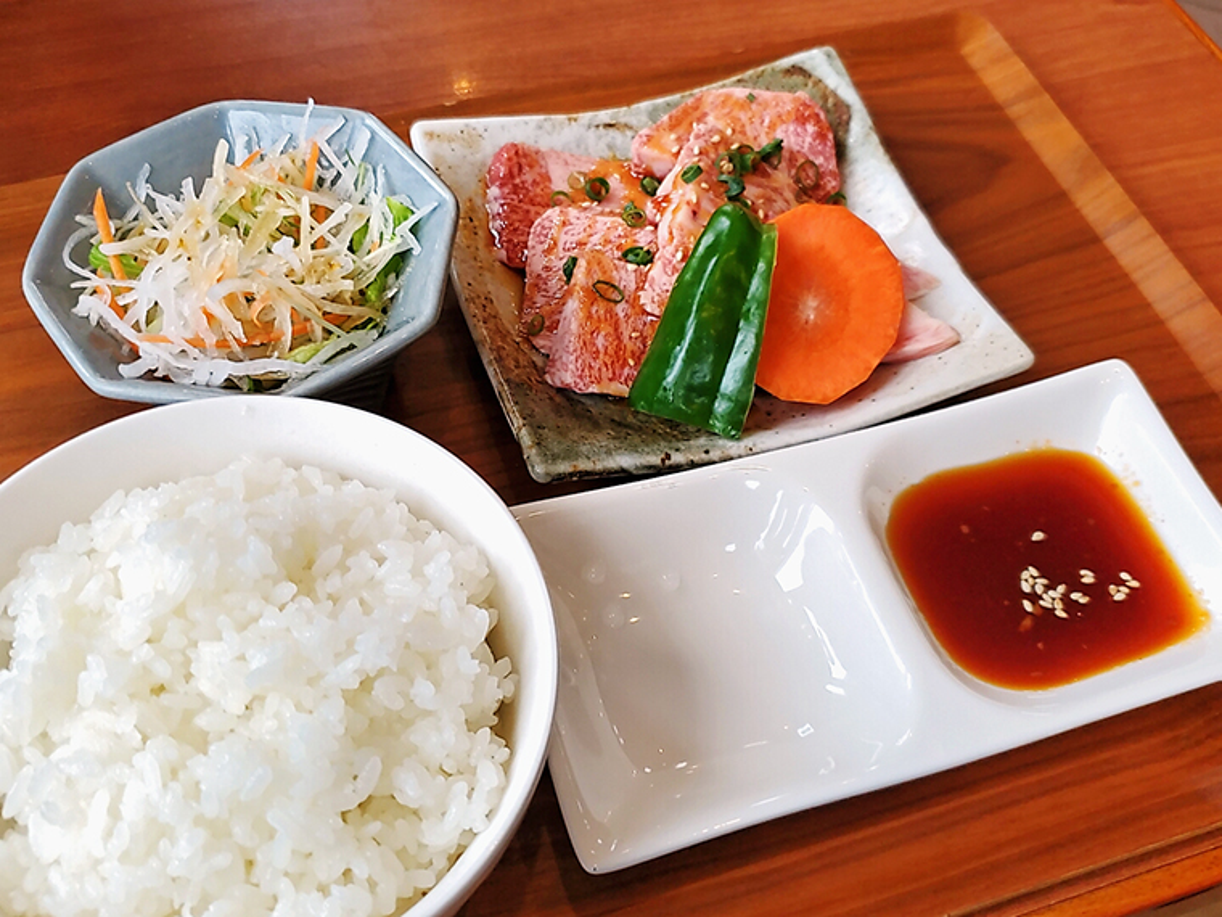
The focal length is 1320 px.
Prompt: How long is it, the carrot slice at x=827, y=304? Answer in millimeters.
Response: Probably 54 millimetres.

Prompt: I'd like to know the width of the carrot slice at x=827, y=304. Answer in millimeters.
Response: I'd say 36 millimetres.

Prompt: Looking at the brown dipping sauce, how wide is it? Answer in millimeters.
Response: About 62 millimetres, judging by the image.

